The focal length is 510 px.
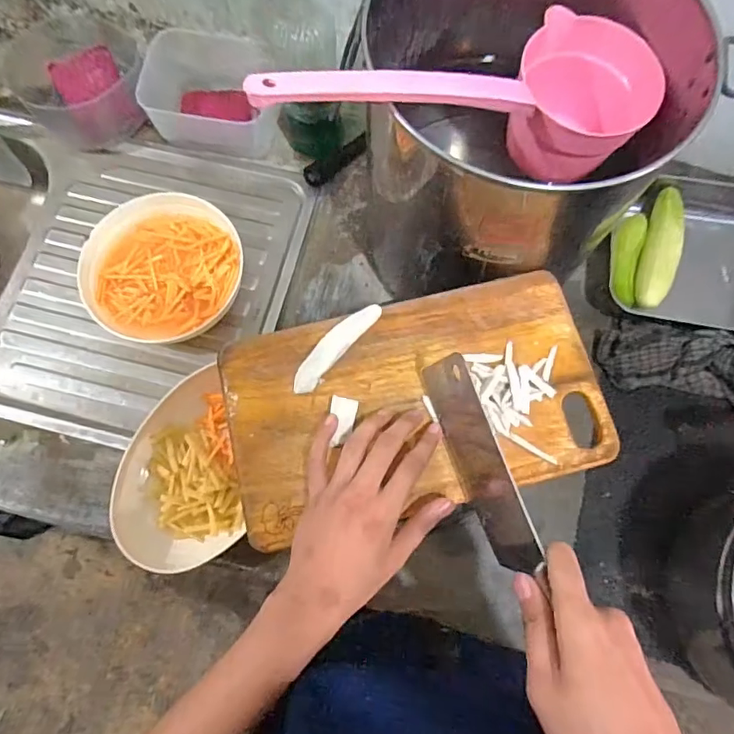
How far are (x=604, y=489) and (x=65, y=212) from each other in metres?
0.761

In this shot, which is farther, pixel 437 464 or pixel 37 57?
pixel 37 57

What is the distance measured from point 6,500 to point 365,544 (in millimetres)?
459

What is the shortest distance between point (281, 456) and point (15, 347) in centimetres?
41.8

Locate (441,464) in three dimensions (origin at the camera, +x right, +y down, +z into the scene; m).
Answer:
(0.061, 0.080, 0.423)

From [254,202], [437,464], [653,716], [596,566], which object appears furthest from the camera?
[254,202]

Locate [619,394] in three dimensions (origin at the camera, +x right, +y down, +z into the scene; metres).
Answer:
(0.295, 0.032, 0.599)

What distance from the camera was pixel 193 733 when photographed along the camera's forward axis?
331mm

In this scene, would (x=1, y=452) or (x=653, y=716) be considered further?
(x=1, y=452)

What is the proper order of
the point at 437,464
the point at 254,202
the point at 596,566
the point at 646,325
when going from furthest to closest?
the point at 254,202 > the point at 646,325 > the point at 596,566 > the point at 437,464

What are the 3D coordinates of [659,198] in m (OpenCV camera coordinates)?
(0.367, -0.211, 0.644)

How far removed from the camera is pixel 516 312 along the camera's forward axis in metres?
0.462

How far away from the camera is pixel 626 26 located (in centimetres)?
46.4

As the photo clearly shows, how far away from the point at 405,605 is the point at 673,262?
50.1 centimetres

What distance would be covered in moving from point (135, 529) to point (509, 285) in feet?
1.462

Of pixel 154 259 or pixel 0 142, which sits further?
pixel 0 142

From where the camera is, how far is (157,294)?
2.032 ft

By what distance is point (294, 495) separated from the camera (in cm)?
41.8

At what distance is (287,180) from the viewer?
68.3 centimetres

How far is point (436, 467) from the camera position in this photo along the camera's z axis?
423 millimetres

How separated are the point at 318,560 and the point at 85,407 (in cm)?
37.6

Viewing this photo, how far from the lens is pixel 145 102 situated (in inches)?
25.37

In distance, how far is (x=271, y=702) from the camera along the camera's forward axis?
0.342 m
